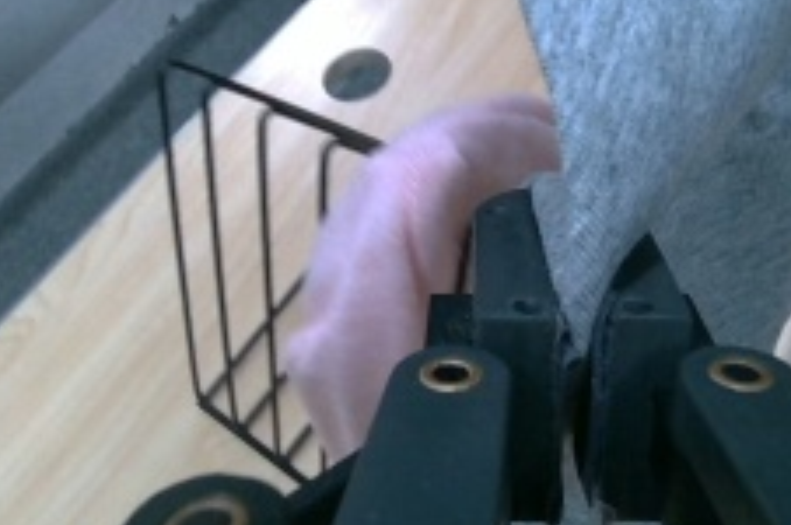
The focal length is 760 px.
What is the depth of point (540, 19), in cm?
8.6
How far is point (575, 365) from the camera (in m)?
0.088
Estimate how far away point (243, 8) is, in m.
1.514
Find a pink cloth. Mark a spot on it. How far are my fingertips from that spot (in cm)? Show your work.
Where the fingertips would meet: pixel (538, 260), depth ≈ 11.4 cm
Pink cloth: pixel (386, 253), depth ≈ 22.2 cm
Ahead = object depth − fingertip depth = 22.2 − 11.4 = 10.8 cm
Right of the fingertips ≈ -3.5 cm
Down from the fingertips ≈ 0.5 cm
Straight-line distance = √(ahead² + right² + down²) = √(10.8² + (-3.5)² + 0.5²) = 11.4 cm
